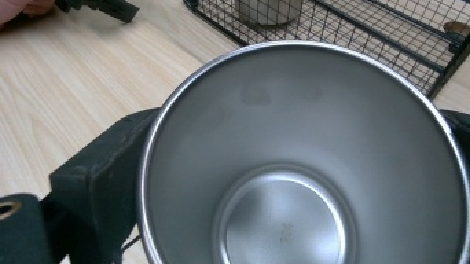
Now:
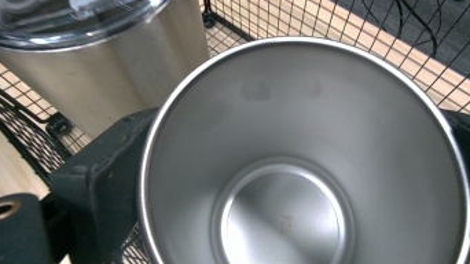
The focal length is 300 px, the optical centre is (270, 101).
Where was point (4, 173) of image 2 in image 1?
[159, 21]
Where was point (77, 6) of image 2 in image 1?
out of view
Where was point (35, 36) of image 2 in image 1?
out of view
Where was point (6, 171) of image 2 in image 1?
[160, 19]
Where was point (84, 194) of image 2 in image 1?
on the gripper
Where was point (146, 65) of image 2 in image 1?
out of view
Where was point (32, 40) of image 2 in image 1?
out of view
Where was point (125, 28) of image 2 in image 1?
out of view
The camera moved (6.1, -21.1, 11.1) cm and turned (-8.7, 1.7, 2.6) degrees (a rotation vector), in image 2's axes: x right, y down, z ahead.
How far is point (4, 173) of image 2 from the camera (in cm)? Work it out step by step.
Match in image 1: (159, 21)
Lens distortion: small
Corrected for the turn = (159, 21) rotated by (8.7, -1.7, -2.6) degrees = (138, -26)
Disparity in y = -26 - 173 = -199 px
Pixels from centre = -26 - 101 = -127 px
Depth = (focal length * move down - pixels from centre * move ahead) / disparity = (300 * (-21.1) - (-127) * 11.1) / (-199) = (-6330 - (-1409.7)) / (-199) = -4920.3 / (-199) = 24.7 cm
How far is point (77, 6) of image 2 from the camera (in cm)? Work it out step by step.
Match in image 1: out of view, so can't triangulate
Depth: about 11.3 cm
